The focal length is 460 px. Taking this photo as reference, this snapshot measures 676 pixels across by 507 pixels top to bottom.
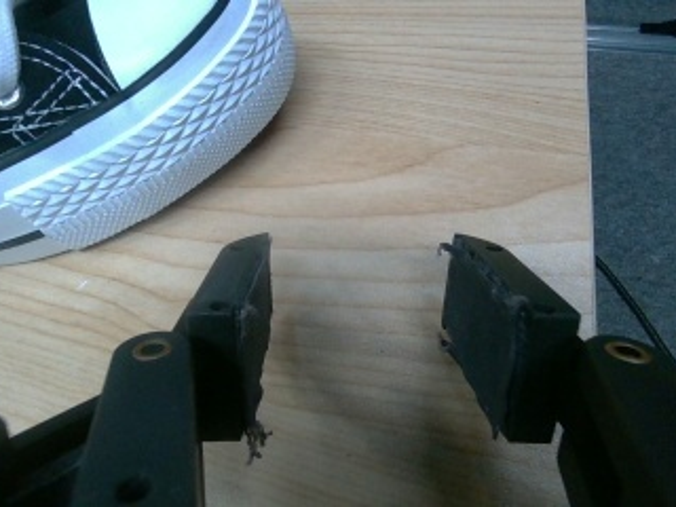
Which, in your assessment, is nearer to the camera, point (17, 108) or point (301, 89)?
point (17, 108)

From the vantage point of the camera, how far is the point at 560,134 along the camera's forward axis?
0.14m

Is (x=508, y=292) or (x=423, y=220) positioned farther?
(x=423, y=220)

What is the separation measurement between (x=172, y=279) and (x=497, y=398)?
0.291 feet

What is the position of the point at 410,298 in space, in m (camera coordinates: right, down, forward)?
(0.018, 0.011, 0.117)

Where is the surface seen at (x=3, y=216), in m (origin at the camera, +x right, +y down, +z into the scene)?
(-0.084, -0.009, 0.110)

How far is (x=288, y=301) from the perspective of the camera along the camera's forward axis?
0.12m

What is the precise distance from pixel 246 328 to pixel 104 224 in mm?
73

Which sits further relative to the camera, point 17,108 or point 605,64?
point 605,64

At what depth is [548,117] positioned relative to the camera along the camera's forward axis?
14.4 centimetres

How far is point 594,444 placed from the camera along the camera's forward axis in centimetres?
6.2

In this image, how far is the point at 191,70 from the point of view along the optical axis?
0.11m

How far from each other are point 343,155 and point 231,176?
0.117 ft

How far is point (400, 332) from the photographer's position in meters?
0.11

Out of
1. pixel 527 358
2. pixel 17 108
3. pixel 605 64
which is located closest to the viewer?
pixel 527 358

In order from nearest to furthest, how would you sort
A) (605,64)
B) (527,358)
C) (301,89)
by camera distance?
(527,358) < (301,89) < (605,64)

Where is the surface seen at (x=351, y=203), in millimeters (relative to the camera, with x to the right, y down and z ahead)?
(4, -14, 133)

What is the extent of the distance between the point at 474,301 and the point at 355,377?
0.04 metres

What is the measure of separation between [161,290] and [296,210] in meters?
0.04

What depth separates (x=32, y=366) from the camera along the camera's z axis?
11.4 centimetres

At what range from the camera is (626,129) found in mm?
941

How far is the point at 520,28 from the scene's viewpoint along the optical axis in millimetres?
168

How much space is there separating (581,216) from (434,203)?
38 millimetres
